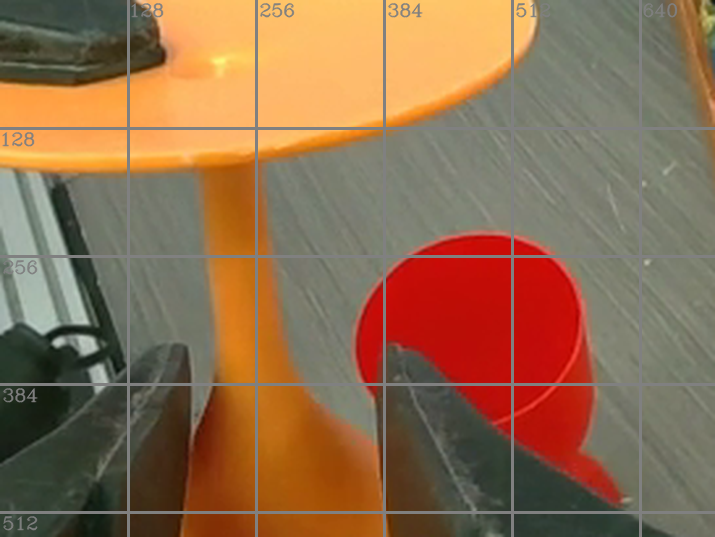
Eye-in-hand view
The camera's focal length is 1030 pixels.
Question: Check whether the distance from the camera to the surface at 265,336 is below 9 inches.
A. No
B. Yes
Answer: B

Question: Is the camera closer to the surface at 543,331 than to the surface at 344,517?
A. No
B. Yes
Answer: A

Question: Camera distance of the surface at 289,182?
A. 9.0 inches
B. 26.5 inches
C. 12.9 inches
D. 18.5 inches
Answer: B

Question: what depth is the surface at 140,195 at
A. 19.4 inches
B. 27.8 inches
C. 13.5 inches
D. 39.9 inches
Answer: B

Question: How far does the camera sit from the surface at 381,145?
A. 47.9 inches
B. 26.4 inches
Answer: B

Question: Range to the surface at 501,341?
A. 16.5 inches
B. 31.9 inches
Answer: A

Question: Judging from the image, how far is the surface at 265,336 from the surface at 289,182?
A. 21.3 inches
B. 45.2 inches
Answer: A

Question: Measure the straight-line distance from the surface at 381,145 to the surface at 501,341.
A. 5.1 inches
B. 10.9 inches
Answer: B

